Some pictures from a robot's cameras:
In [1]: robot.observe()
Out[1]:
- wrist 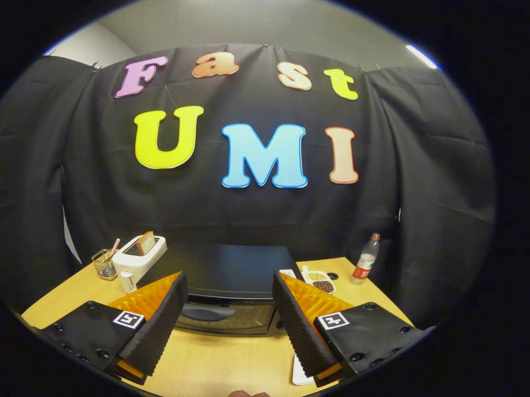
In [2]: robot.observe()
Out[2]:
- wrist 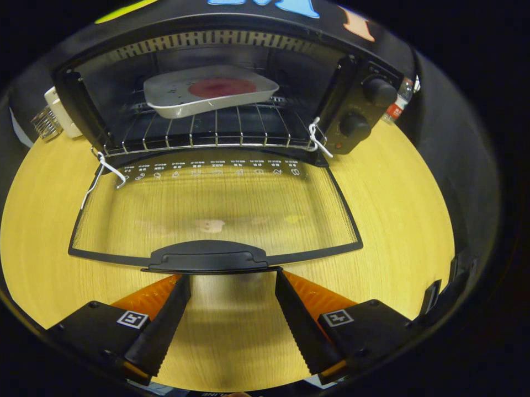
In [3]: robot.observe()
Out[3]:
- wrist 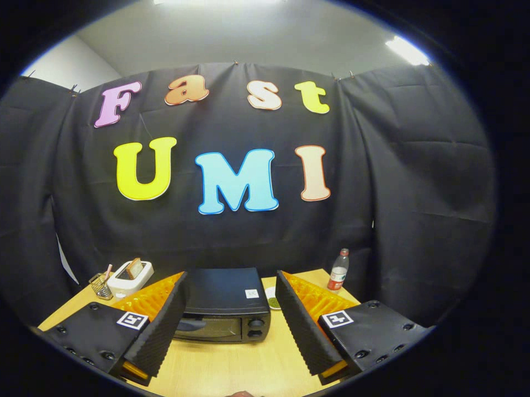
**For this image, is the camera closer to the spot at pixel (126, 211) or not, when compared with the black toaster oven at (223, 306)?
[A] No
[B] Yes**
A

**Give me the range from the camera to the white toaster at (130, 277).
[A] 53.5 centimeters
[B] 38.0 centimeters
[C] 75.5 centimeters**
B

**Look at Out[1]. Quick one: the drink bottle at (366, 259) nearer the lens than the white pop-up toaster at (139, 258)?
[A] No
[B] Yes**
A

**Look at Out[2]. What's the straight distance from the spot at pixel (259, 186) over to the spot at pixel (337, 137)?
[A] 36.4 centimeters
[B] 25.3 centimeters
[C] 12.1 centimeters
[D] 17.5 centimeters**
C

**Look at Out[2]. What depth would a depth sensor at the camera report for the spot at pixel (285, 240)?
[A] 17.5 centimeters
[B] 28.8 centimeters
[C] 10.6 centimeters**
A

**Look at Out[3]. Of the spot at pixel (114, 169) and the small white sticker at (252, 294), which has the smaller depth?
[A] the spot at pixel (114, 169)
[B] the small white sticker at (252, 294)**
B

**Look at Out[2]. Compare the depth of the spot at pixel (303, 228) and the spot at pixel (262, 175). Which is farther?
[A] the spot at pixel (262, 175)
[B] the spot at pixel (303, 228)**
A

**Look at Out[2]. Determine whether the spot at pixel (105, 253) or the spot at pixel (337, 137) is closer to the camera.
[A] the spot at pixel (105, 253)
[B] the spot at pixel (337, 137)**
A

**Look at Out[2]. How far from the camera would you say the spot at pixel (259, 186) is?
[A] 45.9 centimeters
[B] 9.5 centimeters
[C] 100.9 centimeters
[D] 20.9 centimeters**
D

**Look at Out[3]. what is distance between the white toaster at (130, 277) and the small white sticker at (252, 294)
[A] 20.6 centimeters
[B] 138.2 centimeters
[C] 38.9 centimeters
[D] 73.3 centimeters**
C

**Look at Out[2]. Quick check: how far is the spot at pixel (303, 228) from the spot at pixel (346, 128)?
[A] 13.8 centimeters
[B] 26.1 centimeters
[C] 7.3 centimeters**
A

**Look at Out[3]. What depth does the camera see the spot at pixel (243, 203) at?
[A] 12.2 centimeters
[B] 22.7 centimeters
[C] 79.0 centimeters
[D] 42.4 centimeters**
C

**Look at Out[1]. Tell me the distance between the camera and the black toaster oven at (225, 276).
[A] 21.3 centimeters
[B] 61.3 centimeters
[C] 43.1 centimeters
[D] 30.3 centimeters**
D

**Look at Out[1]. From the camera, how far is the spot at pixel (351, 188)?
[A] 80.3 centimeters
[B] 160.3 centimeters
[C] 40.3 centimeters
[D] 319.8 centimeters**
A

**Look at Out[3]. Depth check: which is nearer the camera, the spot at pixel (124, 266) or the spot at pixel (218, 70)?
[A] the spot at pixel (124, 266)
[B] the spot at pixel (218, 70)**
A

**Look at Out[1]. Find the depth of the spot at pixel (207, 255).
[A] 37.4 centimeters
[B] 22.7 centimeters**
A

